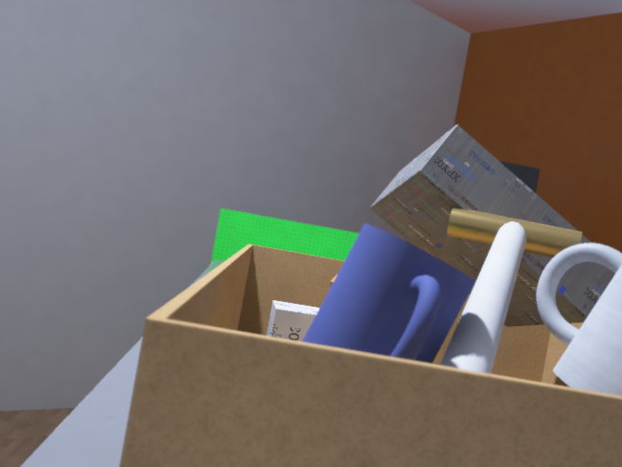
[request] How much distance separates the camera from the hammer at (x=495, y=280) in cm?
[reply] 41.7 centimeters
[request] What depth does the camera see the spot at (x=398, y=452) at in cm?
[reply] 20.9 centimeters
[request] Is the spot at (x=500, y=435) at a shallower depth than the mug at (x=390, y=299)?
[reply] Yes
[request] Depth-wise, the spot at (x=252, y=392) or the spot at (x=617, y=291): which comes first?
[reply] The spot at (x=252, y=392)
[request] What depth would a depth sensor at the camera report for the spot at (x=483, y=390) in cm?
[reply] 21.0 centimeters
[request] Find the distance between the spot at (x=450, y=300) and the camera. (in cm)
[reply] 33.0 centimeters
